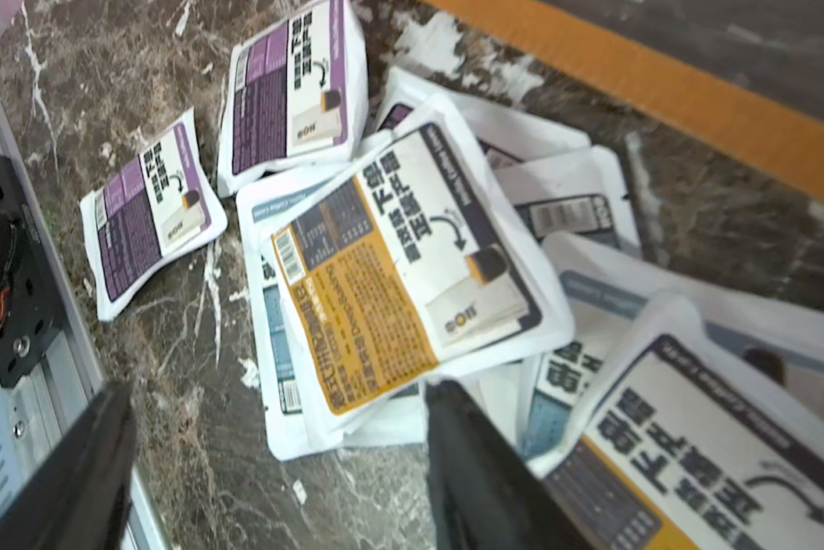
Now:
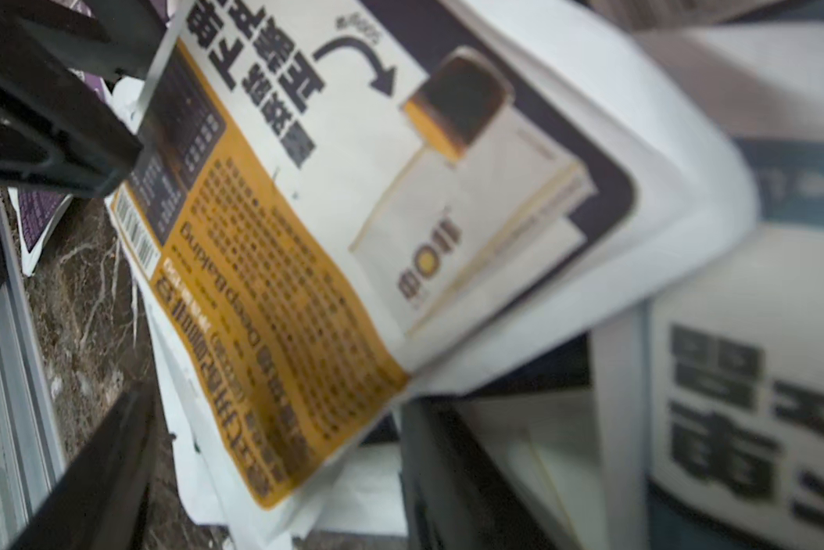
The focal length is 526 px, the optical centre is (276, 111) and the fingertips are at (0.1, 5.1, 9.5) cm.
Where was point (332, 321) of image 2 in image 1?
[406, 332]
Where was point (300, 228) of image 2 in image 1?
[403, 288]
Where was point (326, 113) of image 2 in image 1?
[429, 245]
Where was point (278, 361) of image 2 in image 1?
[368, 344]
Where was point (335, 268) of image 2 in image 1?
[415, 311]
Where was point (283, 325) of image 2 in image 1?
[376, 328]
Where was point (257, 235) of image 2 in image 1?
[376, 284]
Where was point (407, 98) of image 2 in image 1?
[468, 255]
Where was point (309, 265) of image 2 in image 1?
[402, 306]
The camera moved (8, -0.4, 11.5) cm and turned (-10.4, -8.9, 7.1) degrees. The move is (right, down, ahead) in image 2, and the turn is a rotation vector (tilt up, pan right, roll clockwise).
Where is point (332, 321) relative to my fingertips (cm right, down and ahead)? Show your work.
In image 1: (406, 332)
Lens distortion: small
With the camera's turn undone = (406, 332) rotated by (10.4, 8.9, -7.1) degrees = (508, 213)
Shift in x = 508 - 332 = 176 px
Pixels from centre = 508 - 276 = 232 px
Depth = (focal length · move right - pixels from centre · move ahead) / shift = (526 · 8 - 232 · 11.5) / 176 = (4208 - 2668) / 176 = 1540 / 176 = 8.8 cm
Right of the camera ≈ 0.9 cm
Down from the camera ≈ 3.3 cm
Offset = (right, down, depth) - fingertips = (0.9, 3.3, 8.8) - (0.1, 5.1, 9.5) = (0.8, -1.8, -0.7) cm
Between the fingers? no
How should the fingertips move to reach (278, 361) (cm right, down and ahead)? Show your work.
In image 1: (368, 344)
Lens distortion: small
With the camera's turn undone = (368, 344) rotated by (10.4, 8.9, -7.1) degrees = (469, 227)
Shift in x = 469 - 278 = 191 px
Pixels from centre = 469 - 276 = 193 px
Depth = (focal length · move right - pixels from centre · move ahead) / shift = (526 · 8 - 193 · 11.5) / 191 = (4208 - 2219.5) / 191 = 1988.5 / 191 = 10.4 cm
Right of the camera ≈ 0.0 cm
Down from the camera ≈ 4.6 cm
Offset = (right, down, depth) - fingertips = (0.0, 4.6, 10.4) - (0.1, 5.1, 9.5) = (-0.1, -0.5, 0.9) cm
Between the fingers? maybe
